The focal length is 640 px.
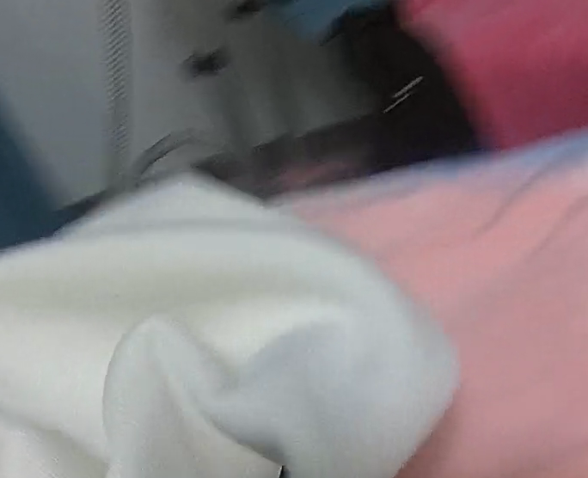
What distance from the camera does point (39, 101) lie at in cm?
153.7

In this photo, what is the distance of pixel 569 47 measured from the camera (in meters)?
0.798

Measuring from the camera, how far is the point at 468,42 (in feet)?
2.744

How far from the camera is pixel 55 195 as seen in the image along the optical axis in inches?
67.11

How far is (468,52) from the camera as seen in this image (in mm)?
833
